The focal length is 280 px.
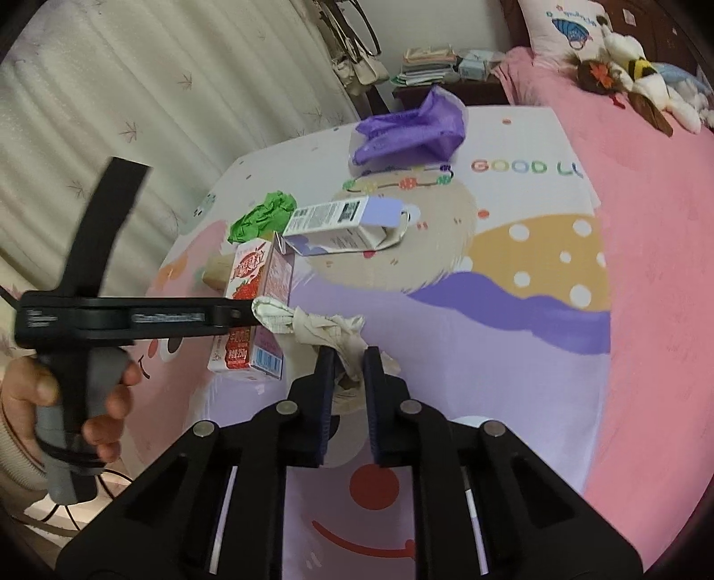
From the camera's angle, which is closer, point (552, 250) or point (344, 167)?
point (552, 250)

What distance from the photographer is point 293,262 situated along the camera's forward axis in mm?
274

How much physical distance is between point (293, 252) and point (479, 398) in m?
0.217

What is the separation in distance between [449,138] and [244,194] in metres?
0.346

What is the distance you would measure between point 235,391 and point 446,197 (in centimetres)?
26.3

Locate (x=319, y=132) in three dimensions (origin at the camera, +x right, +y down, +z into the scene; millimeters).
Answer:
(-57, -265, 447)

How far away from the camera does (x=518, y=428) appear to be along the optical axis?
11.9cm

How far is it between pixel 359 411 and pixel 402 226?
14.7 cm

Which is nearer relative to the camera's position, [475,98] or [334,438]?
[334,438]

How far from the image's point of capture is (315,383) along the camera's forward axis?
9.0 centimetres

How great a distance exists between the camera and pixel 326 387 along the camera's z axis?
0.089 meters

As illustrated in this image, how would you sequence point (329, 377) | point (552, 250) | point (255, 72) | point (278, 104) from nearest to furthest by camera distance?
point (329, 377), point (552, 250), point (255, 72), point (278, 104)

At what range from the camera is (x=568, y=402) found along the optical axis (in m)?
0.111

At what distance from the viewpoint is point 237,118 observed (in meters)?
0.584

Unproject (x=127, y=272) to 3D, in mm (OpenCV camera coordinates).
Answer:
(-467, -12, 433)

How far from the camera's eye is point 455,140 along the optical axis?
0.225m

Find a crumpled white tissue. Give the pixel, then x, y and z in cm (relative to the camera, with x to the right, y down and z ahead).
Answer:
(312,325), at (-1.8, 2.2, 12.9)

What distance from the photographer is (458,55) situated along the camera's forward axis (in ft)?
2.408
